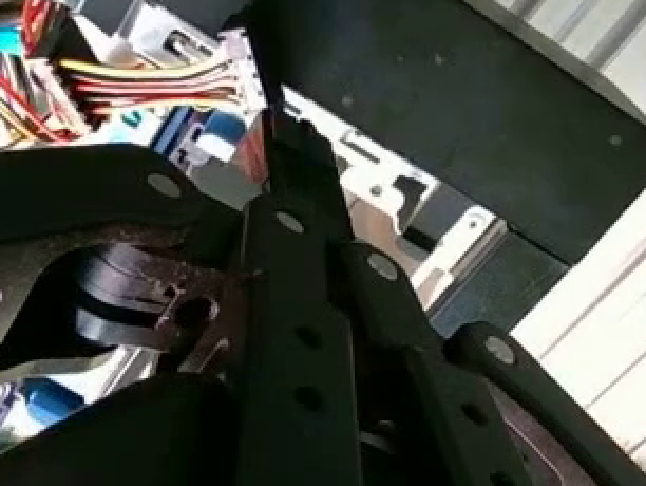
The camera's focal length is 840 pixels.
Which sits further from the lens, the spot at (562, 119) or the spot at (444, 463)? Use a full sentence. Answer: Out of the spot at (444, 463) and the spot at (562, 119), the one further from the camera is the spot at (562, 119).
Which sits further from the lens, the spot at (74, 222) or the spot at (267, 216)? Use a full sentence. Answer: Out of the spot at (267, 216) and the spot at (74, 222), the one further from the camera is the spot at (267, 216).
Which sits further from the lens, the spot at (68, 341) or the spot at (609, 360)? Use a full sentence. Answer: Out of the spot at (609, 360) and the spot at (68, 341), the one further from the camera is the spot at (609, 360).
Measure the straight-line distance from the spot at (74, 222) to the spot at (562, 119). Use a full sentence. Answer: Measured in 3D, the distance from the spot at (74, 222) to the spot at (562, 119) is 5 inches.
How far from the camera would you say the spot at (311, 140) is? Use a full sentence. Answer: From where the picture was taken, the spot at (311, 140) is about 6 inches away.
